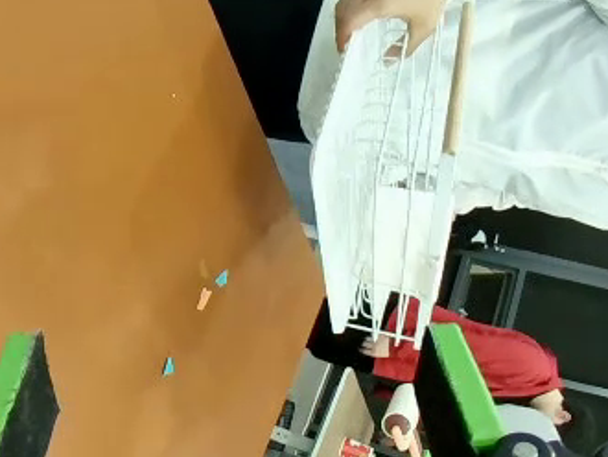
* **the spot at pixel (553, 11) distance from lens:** 81.2 centimetres
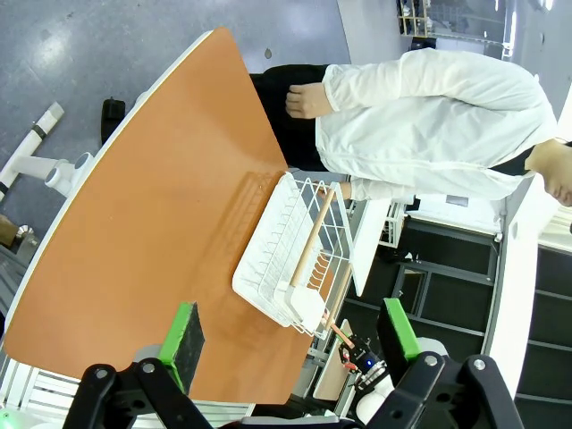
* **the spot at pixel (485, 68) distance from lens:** 55.8 centimetres
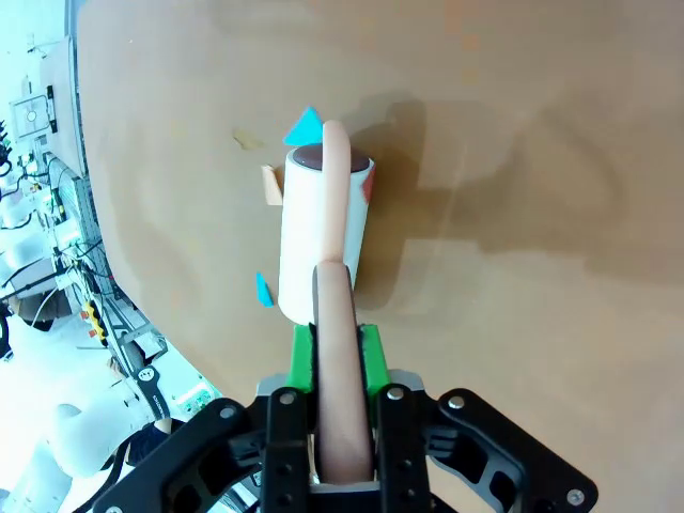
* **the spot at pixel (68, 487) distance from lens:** 55.0 centimetres
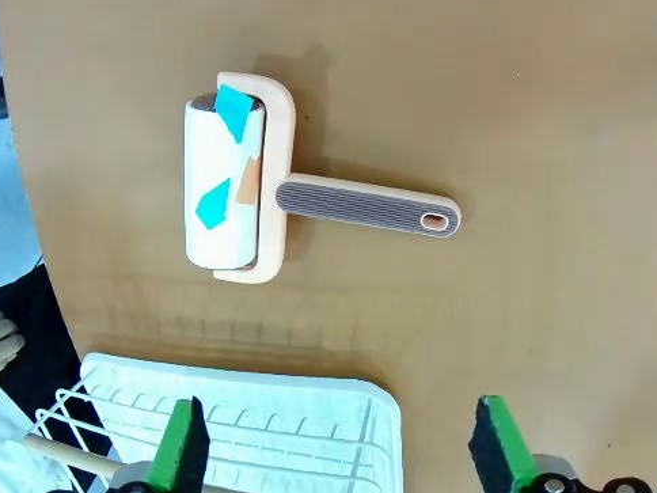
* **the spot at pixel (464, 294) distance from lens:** 33.7 centimetres
